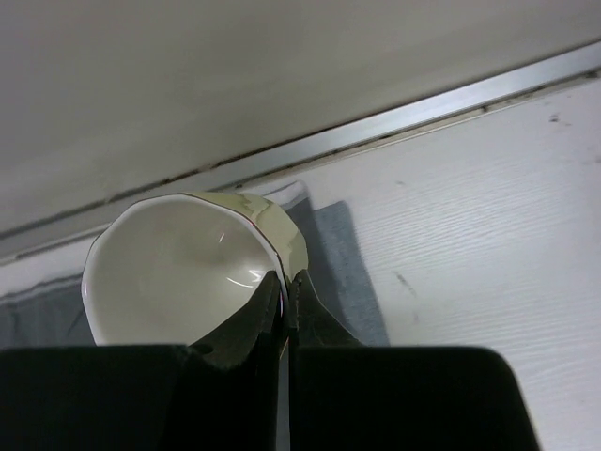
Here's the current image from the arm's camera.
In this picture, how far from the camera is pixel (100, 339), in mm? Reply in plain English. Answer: Looking through the camera, pixel (100, 339) is about 147 mm away.
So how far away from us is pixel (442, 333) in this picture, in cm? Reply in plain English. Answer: The estimated depth of pixel (442, 333) from the camera is 29.4 cm.
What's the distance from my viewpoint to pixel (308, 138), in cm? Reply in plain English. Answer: Relative to the camera, pixel (308, 138) sits at a depth of 35.7 cm.
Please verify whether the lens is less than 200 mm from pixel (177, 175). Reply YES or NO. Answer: NO.
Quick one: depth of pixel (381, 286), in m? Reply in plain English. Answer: Pixel (381, 286) lies at roughly 0.311 m from the camera.
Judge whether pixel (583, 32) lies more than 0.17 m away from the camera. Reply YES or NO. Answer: YES.
